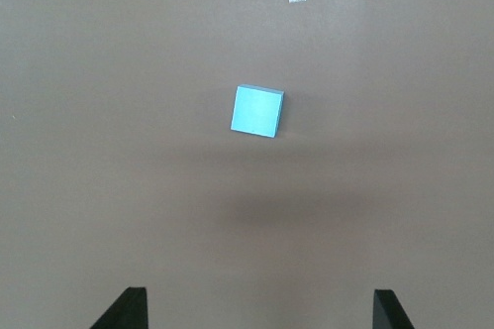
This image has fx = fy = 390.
Lateral offset, tool tip to the blue block @ [257, 105]?
left: 2.9 centimetres
